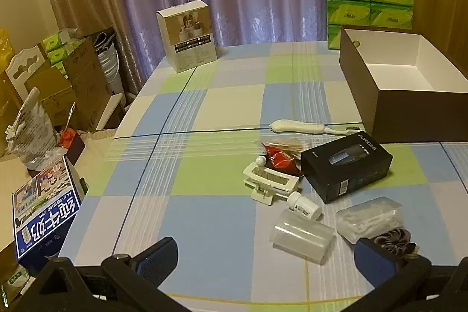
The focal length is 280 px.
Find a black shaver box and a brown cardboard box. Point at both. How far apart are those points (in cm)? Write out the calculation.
Black shaver box: at (346, 164), depth ≈ 40.9 cm
Brown cardboard box: at (410, 93), depth ≈ 41.5 cm
Gap in the image plane ≈ 17.3 cm
Depth gap = 41.5 - 40.9 = 0.6 cm
Total distance = sqrt(gap in the image plane^2 + depth gap^2) = sqrt(17.3^2 + 0.6^2) = 17.3 cm
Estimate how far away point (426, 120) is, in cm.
45.3
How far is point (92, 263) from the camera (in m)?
0.361
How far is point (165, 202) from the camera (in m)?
0.443
